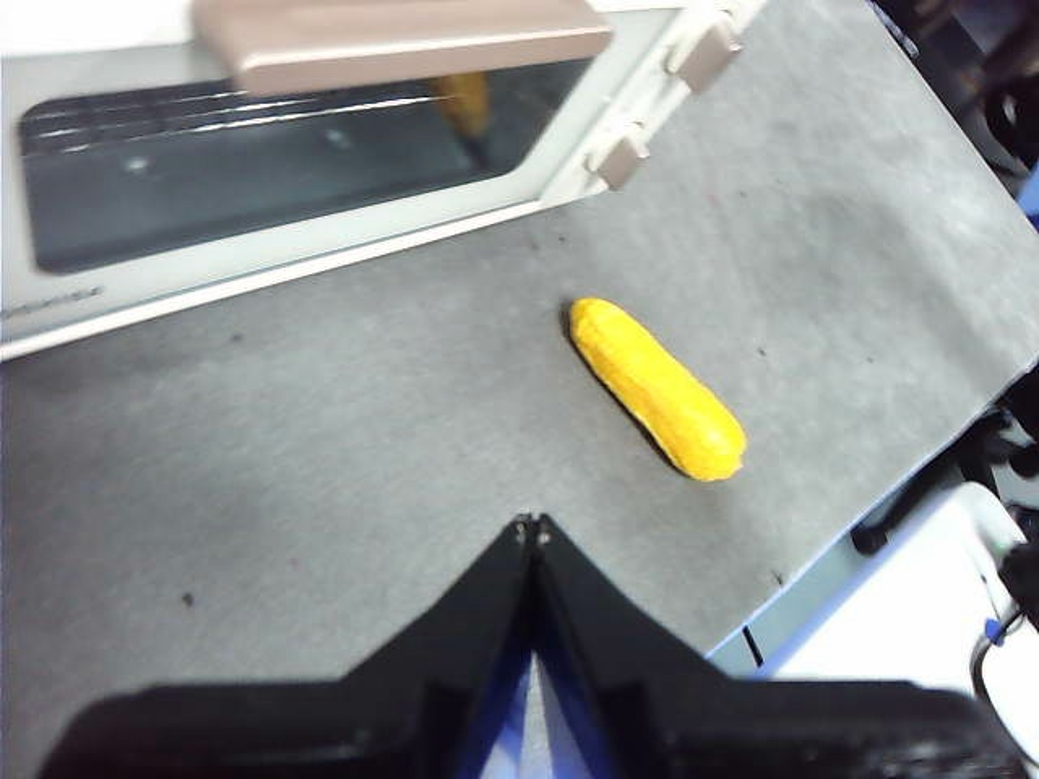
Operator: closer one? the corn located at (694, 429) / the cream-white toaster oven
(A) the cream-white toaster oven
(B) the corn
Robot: (A) the cream-white toaster oven
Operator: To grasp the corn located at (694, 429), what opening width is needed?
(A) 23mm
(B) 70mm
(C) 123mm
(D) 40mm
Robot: (D) 40mm
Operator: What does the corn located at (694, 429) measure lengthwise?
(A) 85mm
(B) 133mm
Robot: (B) 133mm
